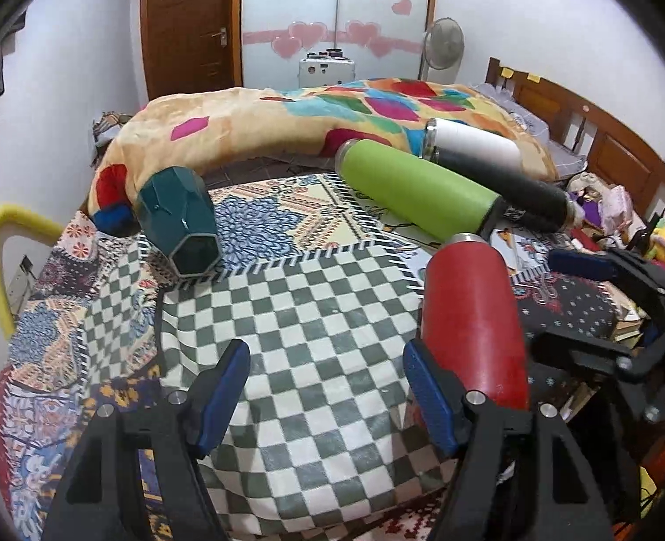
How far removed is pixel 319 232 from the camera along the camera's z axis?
0.247 m

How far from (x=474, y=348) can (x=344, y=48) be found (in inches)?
87.65

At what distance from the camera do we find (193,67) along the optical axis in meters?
1.693

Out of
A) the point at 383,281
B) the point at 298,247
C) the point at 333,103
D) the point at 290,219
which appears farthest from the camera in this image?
the point at 333,103

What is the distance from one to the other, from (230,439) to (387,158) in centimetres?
26.1

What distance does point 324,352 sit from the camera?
0.533 ft

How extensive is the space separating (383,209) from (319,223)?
2.87 inches

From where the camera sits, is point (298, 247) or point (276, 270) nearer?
point (276, 270)

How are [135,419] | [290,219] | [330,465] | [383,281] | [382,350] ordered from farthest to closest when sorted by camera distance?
[290,219] → [383,281] → [382,350] → [330,465] → [135,419]

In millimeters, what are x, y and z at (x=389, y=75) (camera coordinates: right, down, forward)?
(466, -1583, 1753)

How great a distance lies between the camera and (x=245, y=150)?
1.437 ft

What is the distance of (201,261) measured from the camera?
0.626 feet

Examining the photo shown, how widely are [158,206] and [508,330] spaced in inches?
9.55

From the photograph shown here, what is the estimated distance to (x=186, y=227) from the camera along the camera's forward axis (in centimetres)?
17.0

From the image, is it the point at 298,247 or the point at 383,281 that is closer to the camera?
the point at 383,281

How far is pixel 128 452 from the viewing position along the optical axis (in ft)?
0.159

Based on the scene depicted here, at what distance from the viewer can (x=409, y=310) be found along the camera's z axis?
187mm

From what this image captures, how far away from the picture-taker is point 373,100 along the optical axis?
2.310ft

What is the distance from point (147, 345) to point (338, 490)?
0.144 metres

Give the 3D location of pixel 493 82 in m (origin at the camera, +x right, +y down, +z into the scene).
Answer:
(1.018, -1.183, 1.169)

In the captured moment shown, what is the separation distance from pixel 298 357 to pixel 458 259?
11.1cm

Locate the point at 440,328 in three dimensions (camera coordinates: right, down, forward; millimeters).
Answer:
(53, 28, 123)

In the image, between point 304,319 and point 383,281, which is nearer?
point 304,319
